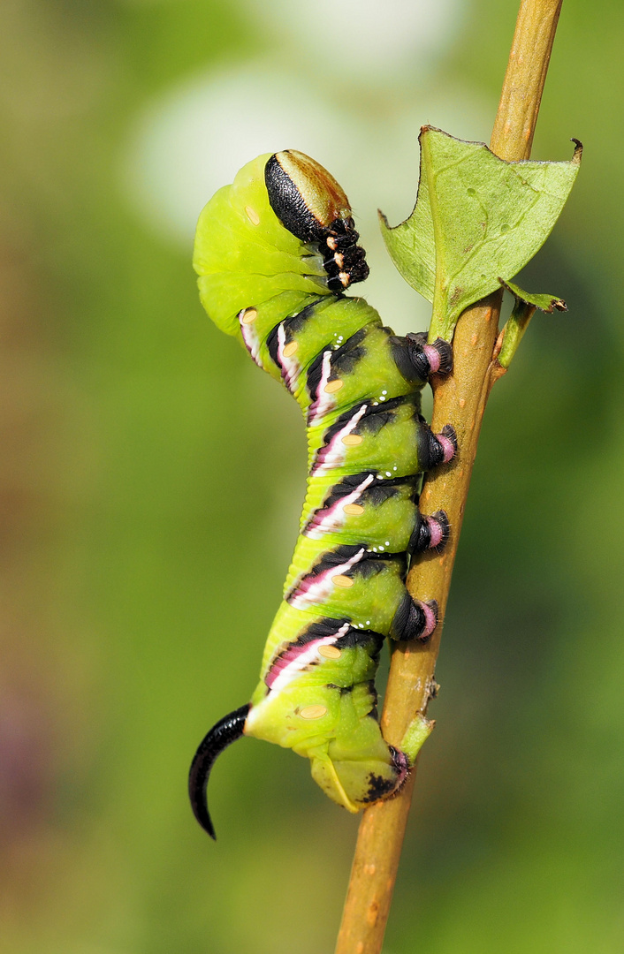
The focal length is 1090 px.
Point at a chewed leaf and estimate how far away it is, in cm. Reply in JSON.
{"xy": [473, 222], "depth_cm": 10.6}
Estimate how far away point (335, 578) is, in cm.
12.4
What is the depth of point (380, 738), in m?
0.122
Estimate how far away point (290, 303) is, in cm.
13.0
